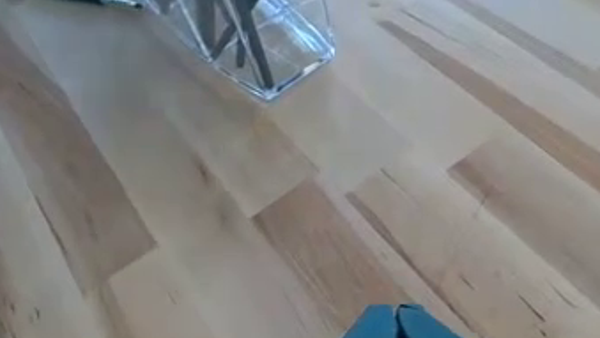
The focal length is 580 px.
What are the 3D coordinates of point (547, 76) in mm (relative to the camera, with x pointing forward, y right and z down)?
(303, 132, -49)

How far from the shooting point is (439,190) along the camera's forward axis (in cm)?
27.4

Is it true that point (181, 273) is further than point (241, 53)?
No

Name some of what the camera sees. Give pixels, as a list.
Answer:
- small clear plastic holder (234, 11)

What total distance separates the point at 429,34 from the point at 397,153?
91mm

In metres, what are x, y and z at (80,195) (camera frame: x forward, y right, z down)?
(0.327, -0.121, 0.015)

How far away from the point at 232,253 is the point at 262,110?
0.09 metres

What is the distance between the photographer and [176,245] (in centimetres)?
29.1

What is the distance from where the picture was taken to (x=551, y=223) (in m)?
0.25

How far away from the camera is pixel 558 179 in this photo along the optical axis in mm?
263

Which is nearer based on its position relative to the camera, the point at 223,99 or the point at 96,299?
the point at 96,299

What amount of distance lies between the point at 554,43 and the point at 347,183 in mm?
143

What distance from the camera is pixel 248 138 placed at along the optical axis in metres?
0.32

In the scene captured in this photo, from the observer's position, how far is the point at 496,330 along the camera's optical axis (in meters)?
0.23

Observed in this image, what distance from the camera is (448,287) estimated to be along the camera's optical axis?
24.2 centimetres

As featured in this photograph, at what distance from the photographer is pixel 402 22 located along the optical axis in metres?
0.36

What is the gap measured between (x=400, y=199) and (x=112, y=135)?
0.18 meters

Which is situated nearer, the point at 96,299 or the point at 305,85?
the point at 96,299
